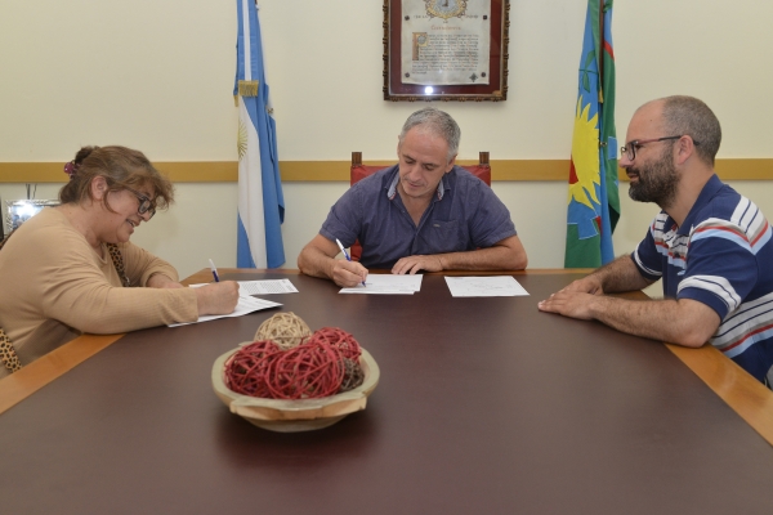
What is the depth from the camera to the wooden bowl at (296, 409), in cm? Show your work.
Edge pixels: (211, 378), (376, 386)
True size parallel to the image plane ≈ 24.5 cm
Apparent size = √((376 - 211)² + (386 - 378)²) = 165 px
Focal length ≈ 620 px
Distance from the camera = focal length × true size / apparent size = 620 × 24.5 / 165 = 92.1 cm
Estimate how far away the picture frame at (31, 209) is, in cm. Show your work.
Edge pixels: (7, 232), (59, 202)
True size parallel to the image plane ≈ 29.3 cm
Apparent size = √((59 - 7)² + (232 - 202)²) = 60 px
Distance from the camera = focal length × true size / apparent size = 620 × 29.3 / 60 = 302.8 cm
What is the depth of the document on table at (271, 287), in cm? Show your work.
Edge pixels: (239, 289), (295, 286)
True size parallel to the image plane ≈ 17.7 cm
Apparent size = √((295 - 239)² + (289 - 286)²) = 56 px
Distance from the camera = focal length × true size / apparent size = 620 × 17.7 / 56 = 196.0 cm
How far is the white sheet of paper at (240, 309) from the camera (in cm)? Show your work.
Edge pixels: (167, 326), (270, 300)
True size parallel to the image plane ≈ 29.0 cm
Apparent size = √((270 - 167)² + (326 - 300)²) = 106 px
Distance from the camera = focal length × true size / apparent size = 620 × 29.0 / 106 = 169.6 cm
